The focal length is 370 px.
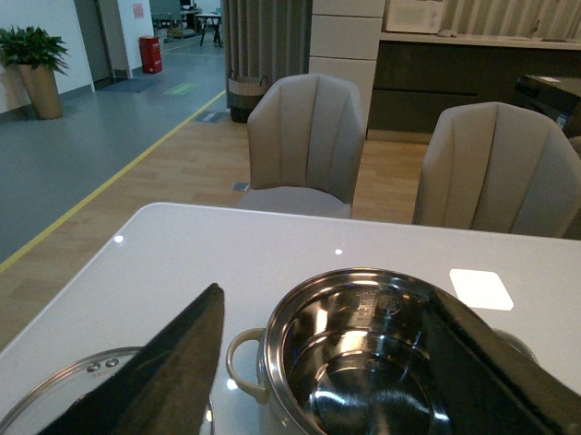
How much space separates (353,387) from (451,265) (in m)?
0.375

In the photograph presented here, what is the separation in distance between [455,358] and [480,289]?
25.45 inches

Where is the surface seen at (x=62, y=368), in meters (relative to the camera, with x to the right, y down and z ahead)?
(-0.301, 0.199, 0.478)

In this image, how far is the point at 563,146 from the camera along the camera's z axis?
108.8 cm

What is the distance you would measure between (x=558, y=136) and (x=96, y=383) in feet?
4.317

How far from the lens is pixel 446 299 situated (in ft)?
0.305

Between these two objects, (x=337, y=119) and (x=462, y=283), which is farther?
(x=337, y=119)

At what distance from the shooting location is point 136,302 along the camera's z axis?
59.5cm

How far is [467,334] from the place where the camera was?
7.9 centimetres

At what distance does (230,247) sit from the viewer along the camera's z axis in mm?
736

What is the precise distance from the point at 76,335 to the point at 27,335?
70mm

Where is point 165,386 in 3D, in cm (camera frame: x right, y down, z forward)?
(-2.2, 3.0, 6.4)

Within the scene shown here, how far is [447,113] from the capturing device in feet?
3.870

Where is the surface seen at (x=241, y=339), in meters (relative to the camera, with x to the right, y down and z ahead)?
(-0.051, 0.126, 0.378)

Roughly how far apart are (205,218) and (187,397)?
2.545 ft

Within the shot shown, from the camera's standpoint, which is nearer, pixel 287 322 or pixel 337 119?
pixel 287 322

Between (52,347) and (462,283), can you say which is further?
(462,283)

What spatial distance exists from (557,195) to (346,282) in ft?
3.302

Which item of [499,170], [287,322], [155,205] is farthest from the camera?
[499,170]

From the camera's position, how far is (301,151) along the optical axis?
5.212ft

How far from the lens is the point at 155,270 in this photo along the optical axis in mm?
667

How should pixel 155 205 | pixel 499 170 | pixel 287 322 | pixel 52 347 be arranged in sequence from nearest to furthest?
pixel 287 322 → pixel 52 347 → pixel 155 205 → pixel 499 170

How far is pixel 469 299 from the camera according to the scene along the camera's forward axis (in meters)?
0.625
